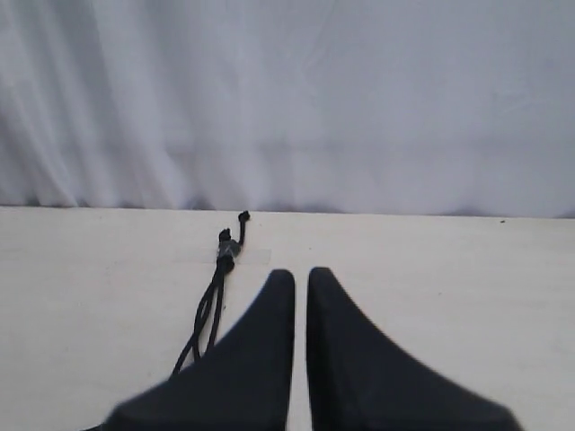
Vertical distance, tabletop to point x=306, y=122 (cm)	15.0
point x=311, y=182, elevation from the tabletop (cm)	5.0
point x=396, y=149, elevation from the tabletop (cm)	10.7
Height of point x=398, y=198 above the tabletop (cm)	2.5
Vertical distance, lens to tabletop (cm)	38.6
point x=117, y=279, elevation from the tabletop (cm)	0.0
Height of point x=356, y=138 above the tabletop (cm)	12.5
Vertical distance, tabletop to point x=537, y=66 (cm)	21.7
